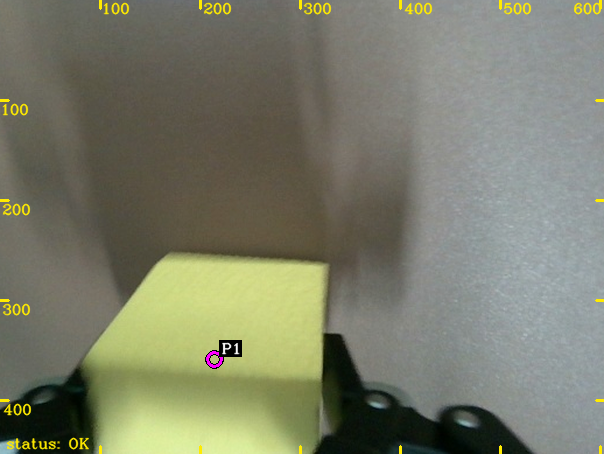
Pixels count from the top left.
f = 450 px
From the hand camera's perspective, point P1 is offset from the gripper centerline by 2 cm up.
